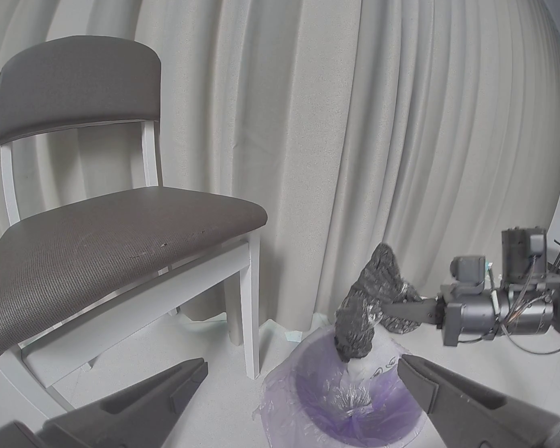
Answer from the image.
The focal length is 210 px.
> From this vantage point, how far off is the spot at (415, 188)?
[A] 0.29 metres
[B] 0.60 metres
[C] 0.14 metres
[B] 0.60 metres
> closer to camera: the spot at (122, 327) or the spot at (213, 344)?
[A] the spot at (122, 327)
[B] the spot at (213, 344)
[A] the spot at (122, 327)
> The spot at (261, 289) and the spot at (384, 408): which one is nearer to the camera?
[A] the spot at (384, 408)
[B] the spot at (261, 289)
[A] the spot at (384, 408)
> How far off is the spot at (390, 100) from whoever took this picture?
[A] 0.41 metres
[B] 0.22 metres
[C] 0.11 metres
[A] 0.41 metres
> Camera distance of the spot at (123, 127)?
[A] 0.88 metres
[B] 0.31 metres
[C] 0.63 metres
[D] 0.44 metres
[D] 0.44 metres
